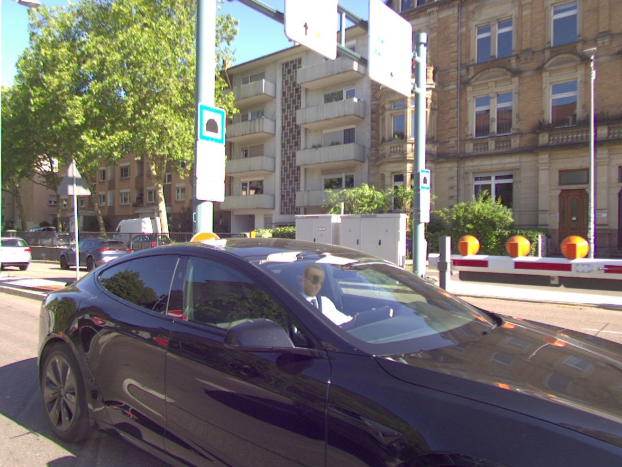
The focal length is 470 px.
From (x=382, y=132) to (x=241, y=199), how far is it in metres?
12.4

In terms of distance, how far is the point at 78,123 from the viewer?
27.3 metres

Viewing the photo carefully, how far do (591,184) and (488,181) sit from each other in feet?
15.6

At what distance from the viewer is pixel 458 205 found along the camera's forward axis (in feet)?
77.2

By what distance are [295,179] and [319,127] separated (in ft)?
13.2

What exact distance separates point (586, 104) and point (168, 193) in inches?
1328

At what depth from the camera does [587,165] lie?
2383 cm

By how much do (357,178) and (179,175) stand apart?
19.2m

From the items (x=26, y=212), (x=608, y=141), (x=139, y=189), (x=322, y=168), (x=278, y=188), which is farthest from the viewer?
(x=26, y=212)

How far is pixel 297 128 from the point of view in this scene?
3437cm

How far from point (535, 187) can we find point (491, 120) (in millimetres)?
4152

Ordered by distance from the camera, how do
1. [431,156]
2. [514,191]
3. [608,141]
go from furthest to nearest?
[514,191]
[431,156]
[608,141]

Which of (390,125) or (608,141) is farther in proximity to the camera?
(390,125)

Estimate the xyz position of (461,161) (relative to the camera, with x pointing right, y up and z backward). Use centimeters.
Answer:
(835, 392, -2712)

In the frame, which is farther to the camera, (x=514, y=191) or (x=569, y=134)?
(x=514, y=191)

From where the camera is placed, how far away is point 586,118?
23.4m

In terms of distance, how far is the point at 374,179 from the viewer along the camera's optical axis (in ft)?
98.8

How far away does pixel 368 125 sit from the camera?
101ft

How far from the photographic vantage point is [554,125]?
948 inches

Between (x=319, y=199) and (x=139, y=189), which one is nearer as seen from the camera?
(x=319, y=199)

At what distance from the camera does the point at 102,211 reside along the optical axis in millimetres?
51782

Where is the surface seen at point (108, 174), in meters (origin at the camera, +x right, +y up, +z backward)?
(-22.67, 6.37, -51.23)

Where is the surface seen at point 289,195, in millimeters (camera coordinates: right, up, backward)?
(-1612, 2693, -34587)
